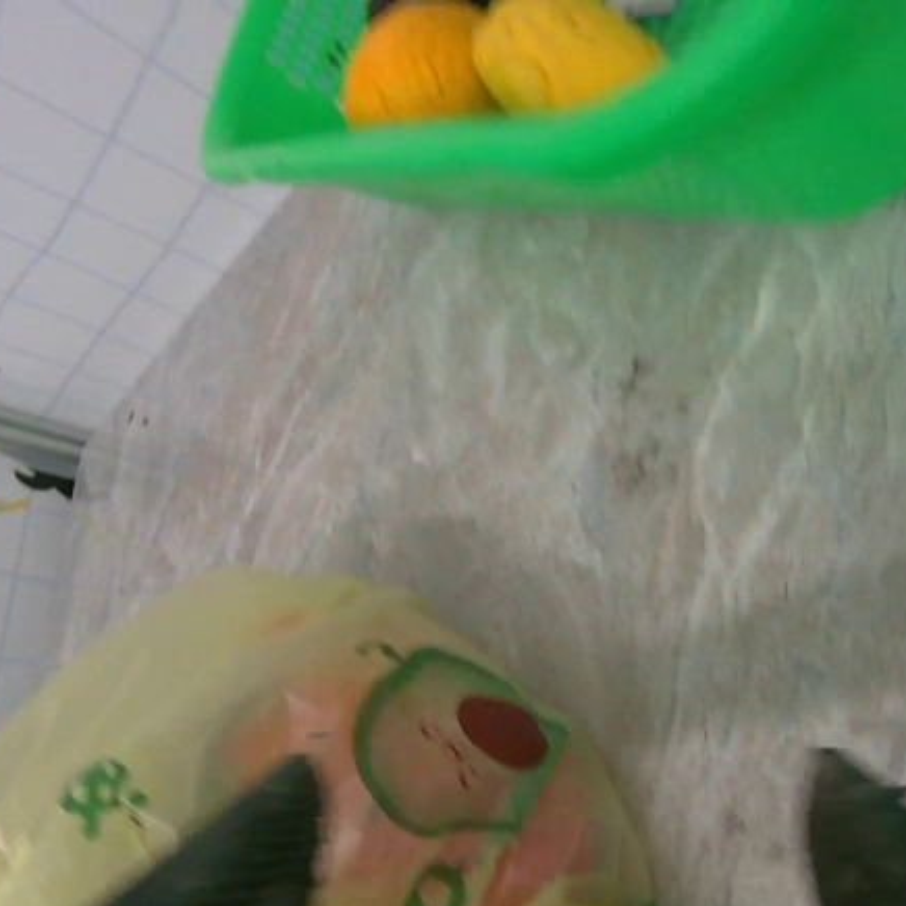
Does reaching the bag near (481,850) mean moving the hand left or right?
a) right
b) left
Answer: b
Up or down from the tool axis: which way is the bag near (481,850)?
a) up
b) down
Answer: b
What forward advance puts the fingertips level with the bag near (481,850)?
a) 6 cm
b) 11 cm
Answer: a
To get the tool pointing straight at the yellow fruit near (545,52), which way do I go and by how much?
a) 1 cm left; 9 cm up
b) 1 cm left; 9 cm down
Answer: a
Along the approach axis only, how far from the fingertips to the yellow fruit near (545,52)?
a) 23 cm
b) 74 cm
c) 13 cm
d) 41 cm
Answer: a
